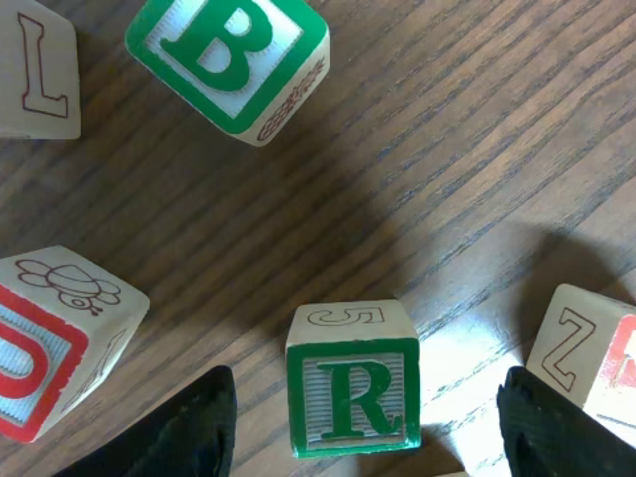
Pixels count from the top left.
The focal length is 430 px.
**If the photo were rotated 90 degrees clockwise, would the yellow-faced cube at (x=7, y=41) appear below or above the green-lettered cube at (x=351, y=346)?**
Above.

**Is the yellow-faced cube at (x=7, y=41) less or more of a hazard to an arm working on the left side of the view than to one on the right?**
More.

